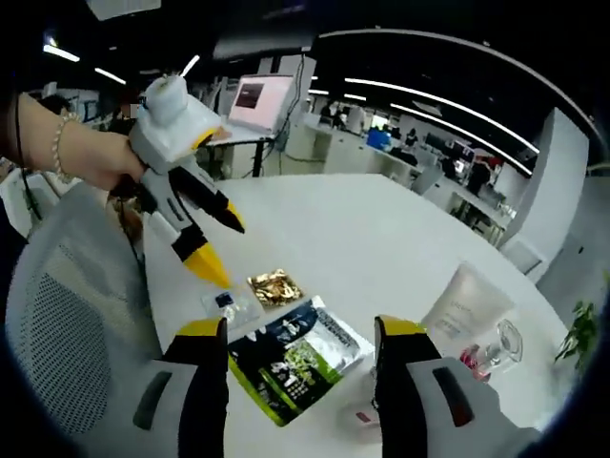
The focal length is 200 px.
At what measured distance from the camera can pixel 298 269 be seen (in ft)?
1.118

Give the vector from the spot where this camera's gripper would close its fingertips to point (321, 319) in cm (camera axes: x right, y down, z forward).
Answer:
(1.6, 6.6, 13.2)

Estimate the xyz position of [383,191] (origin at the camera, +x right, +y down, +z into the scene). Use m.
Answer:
(0.370, -0.178, 0.851)

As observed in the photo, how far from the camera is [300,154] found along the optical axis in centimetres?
368.7

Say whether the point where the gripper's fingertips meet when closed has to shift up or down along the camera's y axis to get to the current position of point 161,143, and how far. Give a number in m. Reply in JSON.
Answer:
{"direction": "up", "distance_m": 0.130}

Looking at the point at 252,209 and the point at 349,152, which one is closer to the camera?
the point at 252,209

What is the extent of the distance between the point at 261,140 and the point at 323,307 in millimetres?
570

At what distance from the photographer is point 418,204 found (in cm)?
82.6

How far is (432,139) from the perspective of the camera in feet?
12.889

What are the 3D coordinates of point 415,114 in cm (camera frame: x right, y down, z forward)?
(296.8, -305.4, 403.8)

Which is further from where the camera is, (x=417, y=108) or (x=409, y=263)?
(x=417, y=108)

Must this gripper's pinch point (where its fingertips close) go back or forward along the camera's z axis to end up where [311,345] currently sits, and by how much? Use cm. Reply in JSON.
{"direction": "forward", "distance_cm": 9.4}

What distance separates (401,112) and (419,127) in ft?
2.132

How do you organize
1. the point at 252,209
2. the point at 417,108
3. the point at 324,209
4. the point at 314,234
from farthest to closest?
the point at 417,108
the point at 324,209
the point at 252,209
the point at 314,234

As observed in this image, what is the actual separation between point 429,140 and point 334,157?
10.282 ft

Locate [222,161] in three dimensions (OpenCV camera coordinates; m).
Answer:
(-0.840, -0.733, 1.948)

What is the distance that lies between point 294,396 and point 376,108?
19.262ft

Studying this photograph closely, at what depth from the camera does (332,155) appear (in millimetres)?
2962

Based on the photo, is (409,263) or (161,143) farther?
(409,263)

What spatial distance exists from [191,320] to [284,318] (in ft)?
0.411

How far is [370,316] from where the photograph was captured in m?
0.279

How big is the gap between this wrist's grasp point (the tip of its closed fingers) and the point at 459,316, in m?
0.104

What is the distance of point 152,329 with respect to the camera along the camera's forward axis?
187 millimetres

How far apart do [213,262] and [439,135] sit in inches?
218.18

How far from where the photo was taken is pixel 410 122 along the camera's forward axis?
4.212 m

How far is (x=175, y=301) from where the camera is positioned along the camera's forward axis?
0.759 ft

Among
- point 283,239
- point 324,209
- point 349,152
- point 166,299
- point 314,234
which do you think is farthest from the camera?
point 349,152
